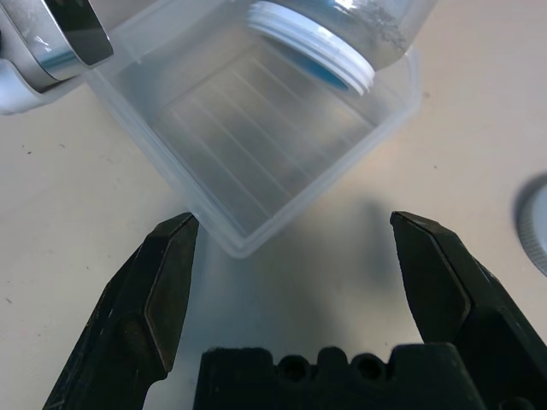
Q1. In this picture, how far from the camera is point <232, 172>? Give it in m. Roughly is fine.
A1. 0.16 m

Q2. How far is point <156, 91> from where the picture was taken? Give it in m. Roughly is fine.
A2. 0.19 m

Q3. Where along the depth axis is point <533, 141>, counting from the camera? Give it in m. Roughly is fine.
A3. 0.15 m

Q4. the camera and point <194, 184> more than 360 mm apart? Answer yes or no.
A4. no

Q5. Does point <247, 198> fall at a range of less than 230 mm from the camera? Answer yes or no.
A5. yes

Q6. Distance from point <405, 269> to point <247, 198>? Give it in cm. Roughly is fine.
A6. 8 cm

